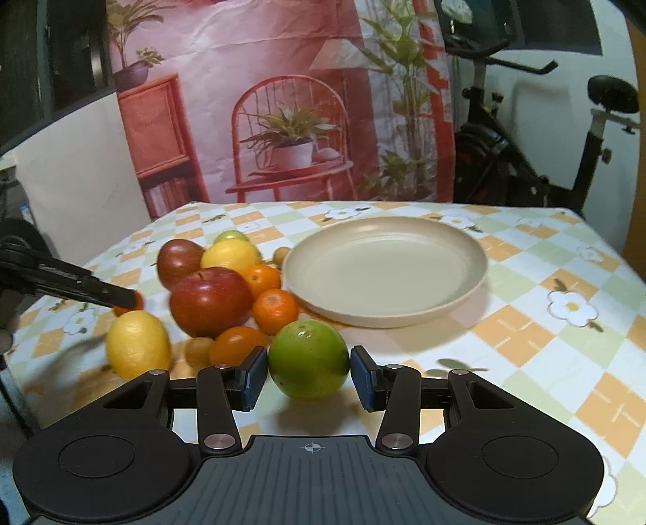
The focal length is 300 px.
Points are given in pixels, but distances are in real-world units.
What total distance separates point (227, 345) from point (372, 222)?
24.2 centimetres

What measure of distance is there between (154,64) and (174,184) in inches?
16.67

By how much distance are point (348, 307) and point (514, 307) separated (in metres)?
0.150

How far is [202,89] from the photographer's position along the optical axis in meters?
0.763

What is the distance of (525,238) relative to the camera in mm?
317

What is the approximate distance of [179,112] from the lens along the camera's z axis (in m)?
0.774

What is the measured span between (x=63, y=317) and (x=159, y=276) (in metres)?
0.200

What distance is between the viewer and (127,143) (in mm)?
762

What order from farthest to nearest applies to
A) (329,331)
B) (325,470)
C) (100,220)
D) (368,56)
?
(100,220) > (368,56) > (329,331) > (325,470)

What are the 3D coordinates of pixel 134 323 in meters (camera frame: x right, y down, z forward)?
(-0.133, 0.031, 0.200)

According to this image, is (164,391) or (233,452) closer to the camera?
(233,452)

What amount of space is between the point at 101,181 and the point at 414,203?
1236 millimetres

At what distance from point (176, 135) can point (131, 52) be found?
353 mm

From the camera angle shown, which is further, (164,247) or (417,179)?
(417,179)

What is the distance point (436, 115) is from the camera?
40.66 inches

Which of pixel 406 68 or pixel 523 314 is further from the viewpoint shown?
pixel 406 68

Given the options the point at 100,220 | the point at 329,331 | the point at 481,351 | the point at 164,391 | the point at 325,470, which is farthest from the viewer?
the point at 100,220

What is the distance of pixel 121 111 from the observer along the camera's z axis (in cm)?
70.1

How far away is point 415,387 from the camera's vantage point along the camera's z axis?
3.26 inches

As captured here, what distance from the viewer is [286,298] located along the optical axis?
240mm

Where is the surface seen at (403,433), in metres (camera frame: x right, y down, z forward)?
(0.022, 0.035, 0.061)

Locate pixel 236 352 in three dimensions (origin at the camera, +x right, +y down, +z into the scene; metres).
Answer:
(-0.048, 0.046, 0.192)

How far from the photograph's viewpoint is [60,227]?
1.014 meters
